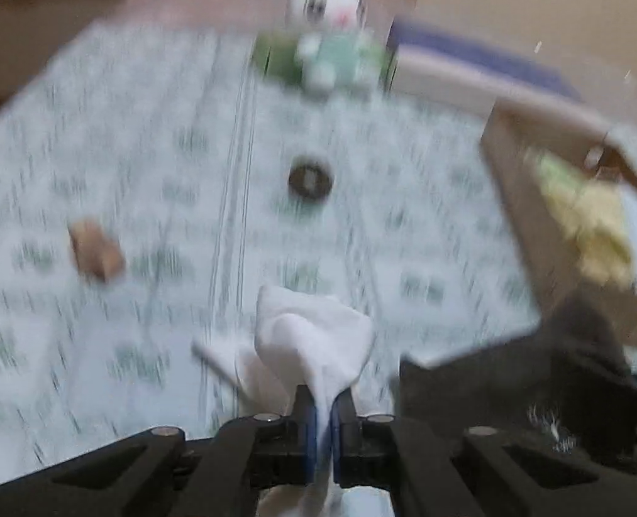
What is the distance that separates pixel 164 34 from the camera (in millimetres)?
686

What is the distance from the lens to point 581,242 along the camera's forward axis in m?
0.390

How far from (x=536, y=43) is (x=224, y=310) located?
144.7 centimetres

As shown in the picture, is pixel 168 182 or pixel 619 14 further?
pixel 619 14

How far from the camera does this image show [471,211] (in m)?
0.466

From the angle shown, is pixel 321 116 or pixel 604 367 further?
pixel 321 116

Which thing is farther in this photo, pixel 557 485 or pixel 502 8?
pixel 502 8

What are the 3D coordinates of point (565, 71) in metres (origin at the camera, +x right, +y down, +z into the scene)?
(0.667, -0.518, 1.082)

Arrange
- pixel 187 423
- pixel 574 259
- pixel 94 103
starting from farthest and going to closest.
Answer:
pixel 94 103 → pixel 574 259 → pixel 187 423

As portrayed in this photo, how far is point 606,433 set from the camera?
0.199m

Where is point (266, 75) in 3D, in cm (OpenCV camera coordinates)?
(-7.3, -25.6, 61.7)

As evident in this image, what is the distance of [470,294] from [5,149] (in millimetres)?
461

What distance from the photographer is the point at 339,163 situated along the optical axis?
0.478 meters

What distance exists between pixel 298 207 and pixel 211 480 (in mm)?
345

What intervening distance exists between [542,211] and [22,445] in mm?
444

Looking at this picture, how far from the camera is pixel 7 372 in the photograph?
0.236 meters

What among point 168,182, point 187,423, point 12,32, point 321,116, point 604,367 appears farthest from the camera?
point 12,32

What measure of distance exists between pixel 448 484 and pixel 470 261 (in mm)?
352

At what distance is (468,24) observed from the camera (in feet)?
3.992

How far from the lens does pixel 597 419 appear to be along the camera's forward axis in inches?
7.96

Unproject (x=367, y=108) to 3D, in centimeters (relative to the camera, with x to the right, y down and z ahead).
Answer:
(6.4, -20.1, 60.3)

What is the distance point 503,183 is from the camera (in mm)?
498

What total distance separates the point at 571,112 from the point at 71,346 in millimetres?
719
